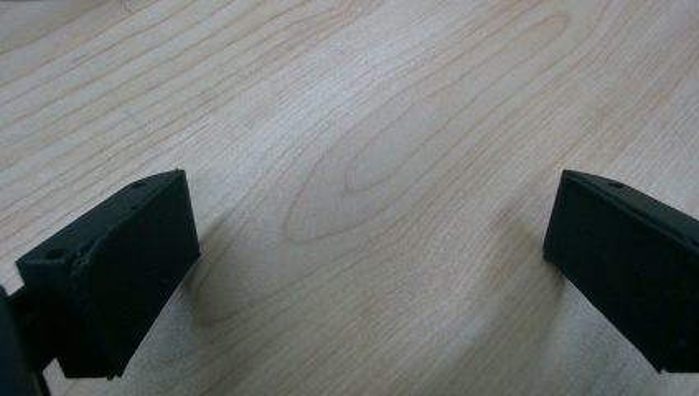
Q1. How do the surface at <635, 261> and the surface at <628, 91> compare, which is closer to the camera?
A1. surface at <635, 261>

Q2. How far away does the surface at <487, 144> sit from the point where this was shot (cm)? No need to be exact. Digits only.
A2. 11

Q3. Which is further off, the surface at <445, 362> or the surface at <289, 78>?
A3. surface at <289, 78>

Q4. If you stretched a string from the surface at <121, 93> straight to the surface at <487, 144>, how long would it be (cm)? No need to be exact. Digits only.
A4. 11

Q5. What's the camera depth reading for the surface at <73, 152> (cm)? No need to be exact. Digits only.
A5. 10

